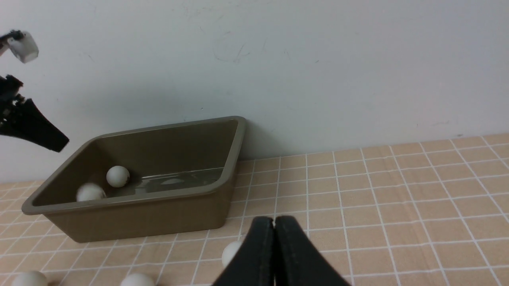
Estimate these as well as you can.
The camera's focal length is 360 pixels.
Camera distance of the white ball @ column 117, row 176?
~654 millimeters
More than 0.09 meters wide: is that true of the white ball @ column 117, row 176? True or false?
false
